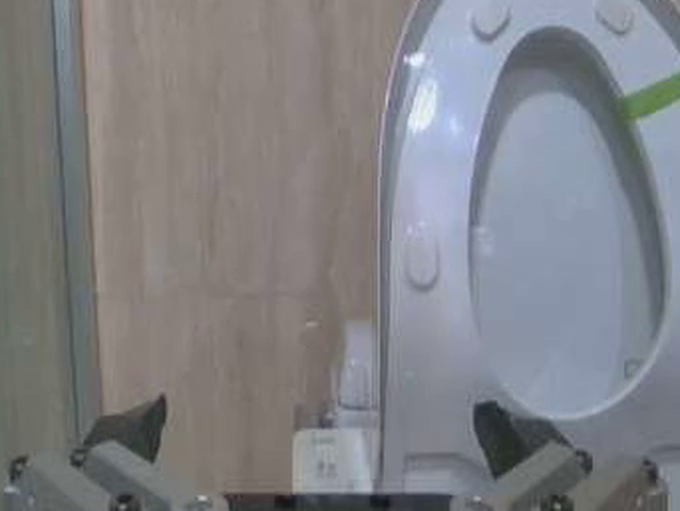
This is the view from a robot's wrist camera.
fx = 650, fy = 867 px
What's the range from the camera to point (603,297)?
Point (603,297) sits about 74.9 cm away.

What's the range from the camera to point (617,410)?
Point (617,410) sits about 69.9 cm away.

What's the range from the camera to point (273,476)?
Point (273,476) sits about 105.9 cm away.

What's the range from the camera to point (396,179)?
Point (396,179) sits about 67.1 cm away.

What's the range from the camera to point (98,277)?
Point (98,277) sits about 100.5 cm away.

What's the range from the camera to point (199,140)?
Point (199,140) sits about 98.0 cm away.

